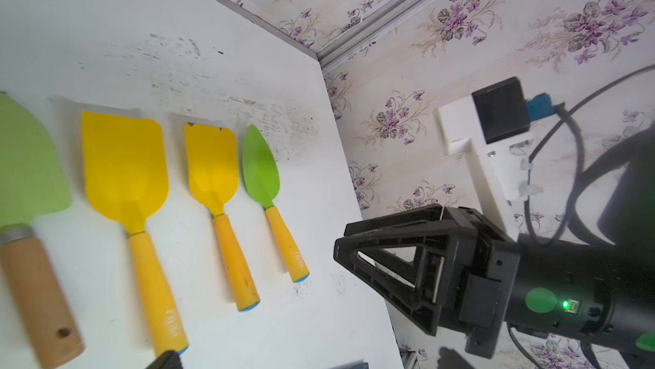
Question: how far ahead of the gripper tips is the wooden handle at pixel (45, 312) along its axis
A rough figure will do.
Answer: Something like 68 millimetres.

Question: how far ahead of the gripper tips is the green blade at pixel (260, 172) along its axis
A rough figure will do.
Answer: Something like 316 millimetres.

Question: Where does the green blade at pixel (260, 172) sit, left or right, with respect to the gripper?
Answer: Looks like left.

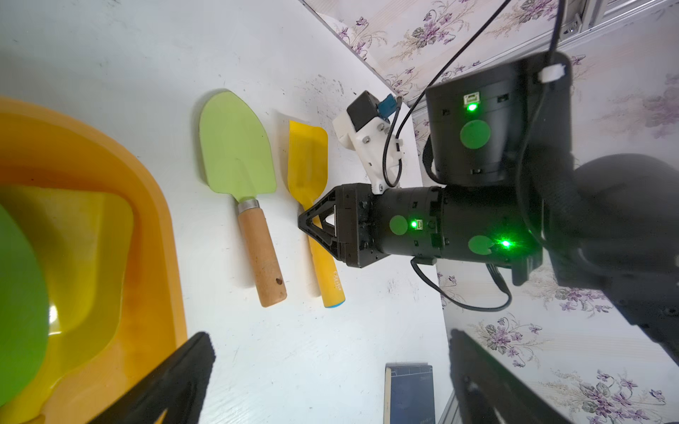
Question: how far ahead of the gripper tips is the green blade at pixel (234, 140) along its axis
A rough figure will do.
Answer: Something like 168 millimetres.

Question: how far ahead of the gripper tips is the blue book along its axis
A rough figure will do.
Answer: Something like 175 millimetres.

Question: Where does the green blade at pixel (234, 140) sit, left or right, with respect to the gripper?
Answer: Looks like left.

